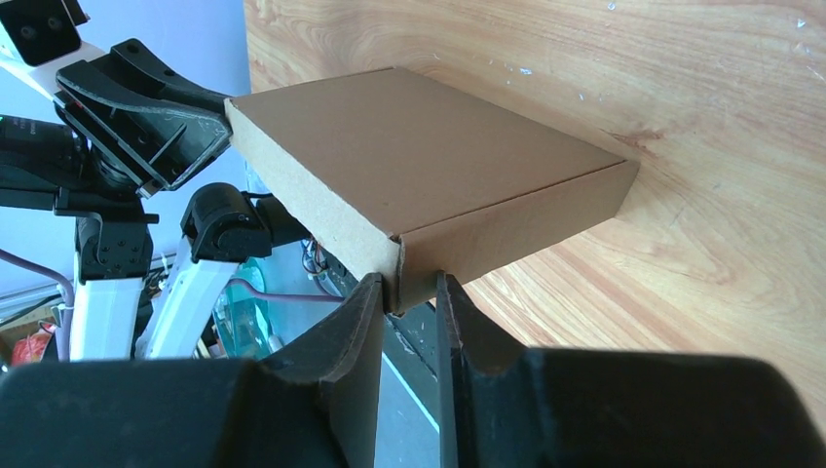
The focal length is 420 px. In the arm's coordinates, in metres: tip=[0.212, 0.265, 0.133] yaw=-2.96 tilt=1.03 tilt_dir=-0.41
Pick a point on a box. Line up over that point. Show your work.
Box: at (429, 182)
Where the gripper would land: (594, 213)
Error right in the image: about -0.014 m
Error up in the image: about 0.029 m
Image right, in the arm's axes = (cos(yaw), sin(yaw)) = (cos(-2.96), sin(-2.96)) = (-0.984, -0.181)
Image up, in the arm's axes = (-sin(yaw), cos(yaw)) = (0.181, -0.984)
Move = error right * image right + error up * image up = -0.014 * (-0.984, -0.181) + 0.029 * (0.181, -0.984) = (0.019, -0.026) m
Target = tip + move = (0.212, 0.265) + (0.019, -0.026) = (0.231, 0.239) m
Length of the move = sqrt(0.019^2 + (-0.026)^2) = 0.032 m
Lined up before the move (within 0.02 m)? 0.032 >= 0.02, so no
